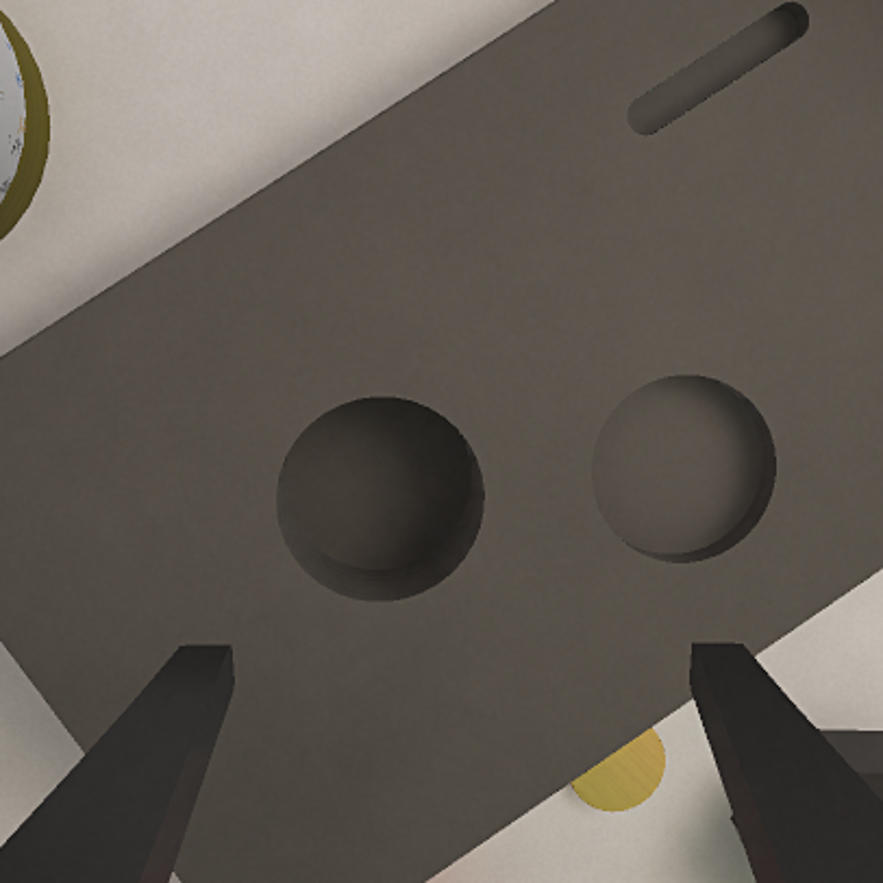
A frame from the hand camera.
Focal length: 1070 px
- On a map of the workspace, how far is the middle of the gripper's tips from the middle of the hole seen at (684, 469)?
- 46 mm.
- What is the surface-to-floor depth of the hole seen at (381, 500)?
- 21 mm.
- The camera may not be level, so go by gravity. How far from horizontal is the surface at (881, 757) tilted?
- 90 degrees.
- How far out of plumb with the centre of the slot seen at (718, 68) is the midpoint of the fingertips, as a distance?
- 94 mm.
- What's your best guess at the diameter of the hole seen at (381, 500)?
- 35 mm.
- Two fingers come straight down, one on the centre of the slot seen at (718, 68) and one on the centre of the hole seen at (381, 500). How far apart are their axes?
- 92 mm.
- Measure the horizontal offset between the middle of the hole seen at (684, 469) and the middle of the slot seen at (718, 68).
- 68 mm.
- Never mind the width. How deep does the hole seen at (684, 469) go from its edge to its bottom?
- 6 mm.
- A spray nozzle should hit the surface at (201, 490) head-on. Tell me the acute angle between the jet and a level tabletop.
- 90 degrees.
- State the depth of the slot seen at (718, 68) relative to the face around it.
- 5 mm.
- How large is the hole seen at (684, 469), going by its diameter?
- 33 mm.
